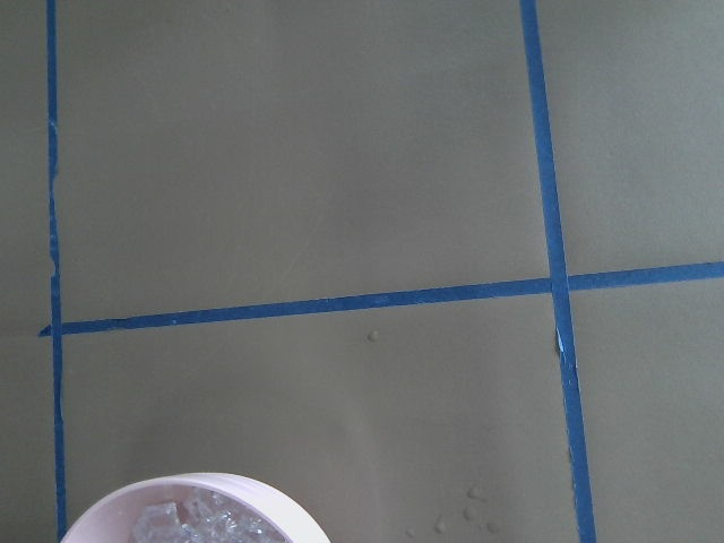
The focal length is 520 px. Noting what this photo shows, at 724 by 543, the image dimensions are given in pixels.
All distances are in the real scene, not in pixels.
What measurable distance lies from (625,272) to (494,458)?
5.85 inches

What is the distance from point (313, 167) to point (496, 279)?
0.157 m

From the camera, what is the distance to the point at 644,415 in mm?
328

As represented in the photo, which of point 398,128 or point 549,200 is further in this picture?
point 398,128

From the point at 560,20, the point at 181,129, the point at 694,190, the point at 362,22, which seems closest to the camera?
the point at 694,190

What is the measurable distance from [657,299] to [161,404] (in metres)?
0.366

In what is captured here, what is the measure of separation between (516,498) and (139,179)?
37.4 centimetres

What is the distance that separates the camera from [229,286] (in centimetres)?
40.5

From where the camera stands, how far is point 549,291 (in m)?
0.347

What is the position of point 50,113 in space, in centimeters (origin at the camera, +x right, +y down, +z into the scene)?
(-27.6, -13.8, 46.0)

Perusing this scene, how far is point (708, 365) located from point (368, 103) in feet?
0.935

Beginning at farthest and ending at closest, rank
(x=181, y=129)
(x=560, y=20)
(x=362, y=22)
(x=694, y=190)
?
(x=181, y=129) > (x=362, y=22) > (x=560, y=20) > (x=694, y=190)

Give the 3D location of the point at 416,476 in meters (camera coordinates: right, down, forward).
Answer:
(0.037, 0.142, 0.360)

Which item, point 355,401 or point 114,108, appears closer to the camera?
point 355,401

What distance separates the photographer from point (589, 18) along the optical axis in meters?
0.352

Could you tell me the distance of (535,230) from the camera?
0.351 metres

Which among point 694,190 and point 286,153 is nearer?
point 694,190

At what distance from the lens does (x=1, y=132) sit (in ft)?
1.549

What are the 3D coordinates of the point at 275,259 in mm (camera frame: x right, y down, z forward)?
(-67, -8, 397)

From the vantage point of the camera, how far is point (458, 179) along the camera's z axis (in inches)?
14.43

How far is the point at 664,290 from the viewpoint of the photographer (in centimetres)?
33.0

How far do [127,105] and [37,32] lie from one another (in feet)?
0.412

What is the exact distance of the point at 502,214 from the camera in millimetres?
357
